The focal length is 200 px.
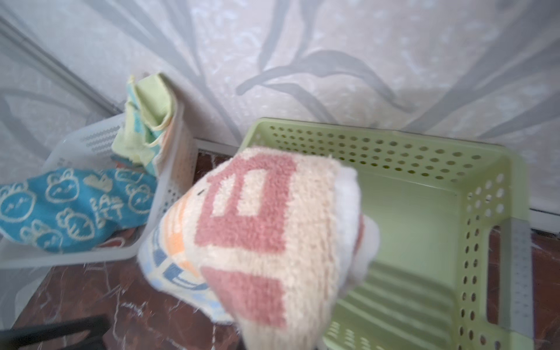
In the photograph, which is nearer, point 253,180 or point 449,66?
point 253,180

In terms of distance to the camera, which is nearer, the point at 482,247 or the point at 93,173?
the point at 482,247

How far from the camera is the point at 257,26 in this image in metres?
0.187

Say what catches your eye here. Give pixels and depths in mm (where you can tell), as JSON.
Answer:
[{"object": "green basket", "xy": [378, 133], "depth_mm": 232}, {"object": "lettered towel", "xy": [266, 230]}]

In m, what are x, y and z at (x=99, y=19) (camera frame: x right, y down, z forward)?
(-0.231, -0.196, 0.263)

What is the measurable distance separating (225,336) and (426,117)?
1.141ft

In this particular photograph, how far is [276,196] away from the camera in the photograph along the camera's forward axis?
73 millimetres

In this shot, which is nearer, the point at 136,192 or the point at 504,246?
the point at 504,246

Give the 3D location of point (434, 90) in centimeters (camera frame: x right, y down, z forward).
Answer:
(14.2, -7.0, 17.3)

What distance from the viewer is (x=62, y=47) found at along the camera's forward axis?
14.21 inches

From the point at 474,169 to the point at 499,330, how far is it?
5.48 inches

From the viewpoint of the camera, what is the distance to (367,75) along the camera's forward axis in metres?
0.186

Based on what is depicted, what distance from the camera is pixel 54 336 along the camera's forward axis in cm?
17.4

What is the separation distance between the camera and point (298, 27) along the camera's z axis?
17.4 cm

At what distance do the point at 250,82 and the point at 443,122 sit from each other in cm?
21.5

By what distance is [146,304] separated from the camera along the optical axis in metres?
0.328

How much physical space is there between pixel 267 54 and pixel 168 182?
208 mm

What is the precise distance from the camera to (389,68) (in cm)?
17.2
